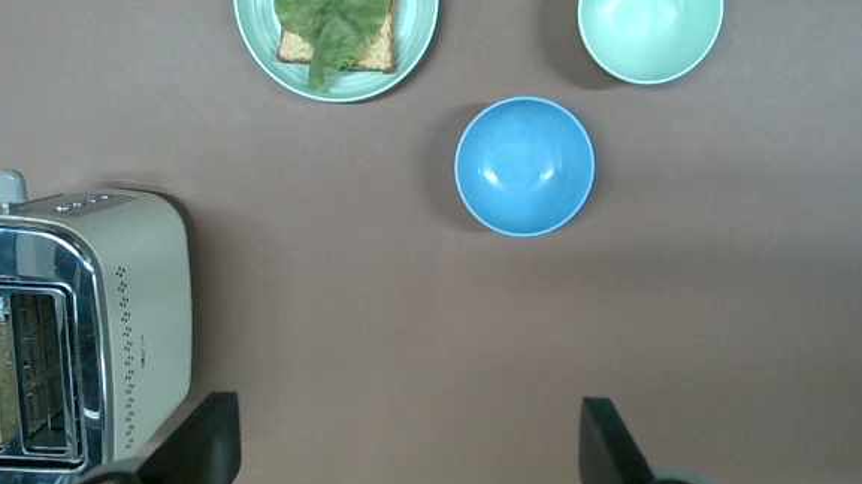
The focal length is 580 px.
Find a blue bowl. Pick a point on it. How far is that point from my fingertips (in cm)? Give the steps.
Where the fingertips would meet: pixel (410, 428), depth ≈ 16.4 cm
Blue bowl: pixel (523, 154), depth ≈ 60.0 cm
Forward = object depth − fingertip depth = 60.0 − 16.4 = 43.6 cm
Right of the fingertips ≈ 9.0 cm
Down from the fingertips ≈ -11.9 cm
Distance = √(forward² + right² + down²) = √(43.6² + 9.0² + (-11.9)²) = 46.1 cm
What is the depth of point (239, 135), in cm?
61.1
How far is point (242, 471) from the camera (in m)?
0.679
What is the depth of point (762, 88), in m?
0.601
